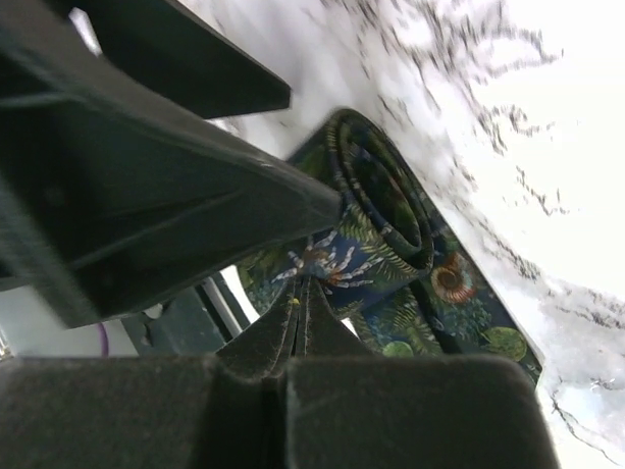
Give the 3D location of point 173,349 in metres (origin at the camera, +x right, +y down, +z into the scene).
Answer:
(-0.118, 0.097, 0.341)

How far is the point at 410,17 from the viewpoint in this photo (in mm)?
166

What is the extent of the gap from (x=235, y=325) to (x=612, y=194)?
0.24 m

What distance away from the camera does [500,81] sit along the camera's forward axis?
0.15 m

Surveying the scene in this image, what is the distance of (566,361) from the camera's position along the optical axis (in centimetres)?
16.0

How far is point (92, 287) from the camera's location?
4.25 inches

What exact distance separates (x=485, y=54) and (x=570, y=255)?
0.275ft

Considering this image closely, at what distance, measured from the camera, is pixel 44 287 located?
0.10m

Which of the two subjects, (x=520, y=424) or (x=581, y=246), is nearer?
(x=520, y=424)

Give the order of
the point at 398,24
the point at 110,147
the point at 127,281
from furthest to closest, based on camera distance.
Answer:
1. the point at 398,24
2. the point at 127,281
3. the point at 110,147

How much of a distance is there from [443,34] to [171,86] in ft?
0.39

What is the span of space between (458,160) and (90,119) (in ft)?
0.45

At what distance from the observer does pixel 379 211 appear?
0.16 m

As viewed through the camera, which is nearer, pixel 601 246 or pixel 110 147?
pixel 110 147

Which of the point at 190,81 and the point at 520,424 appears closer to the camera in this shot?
the point at 520,424

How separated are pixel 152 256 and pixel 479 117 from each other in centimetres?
13.2

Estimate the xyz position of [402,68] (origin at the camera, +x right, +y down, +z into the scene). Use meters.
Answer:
(0.039, -0.072, 0.172)

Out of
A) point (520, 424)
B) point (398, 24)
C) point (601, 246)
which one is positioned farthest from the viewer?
point (398, 24)

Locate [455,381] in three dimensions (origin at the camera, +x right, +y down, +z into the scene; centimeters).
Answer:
(1.2, 1.2, 3.2)

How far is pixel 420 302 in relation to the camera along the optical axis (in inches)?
7.35

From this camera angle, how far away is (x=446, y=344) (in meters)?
0.18

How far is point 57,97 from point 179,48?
0.347 feet

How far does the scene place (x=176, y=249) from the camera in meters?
0.12
